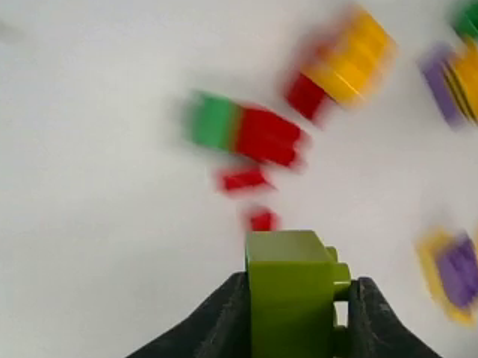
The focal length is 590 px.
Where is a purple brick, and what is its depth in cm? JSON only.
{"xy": [459, 266], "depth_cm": 49.6}
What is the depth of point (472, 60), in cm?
47.6
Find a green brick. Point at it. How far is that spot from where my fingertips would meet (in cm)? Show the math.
Where the fingertips would meet: at (296, 289), depth ~ 14.9 cm
Green brick: at (215, 115), depth ~ 36.5 cm
Ahead = object depth - fingertip depth = 36.5 - 14.9 = 21.6 cm
Right of the fingertips ~ -5.9 cm
Down from the fingertips ~ -8.4 cm
Straight-line distance = sqrt(ahead**2 + right**2 + down**2) = sqrt(21.6**2 + (-5.9)**2 + (-8.4)**2) = 23.9 cm
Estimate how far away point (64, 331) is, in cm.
35.7
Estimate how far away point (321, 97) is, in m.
0.414
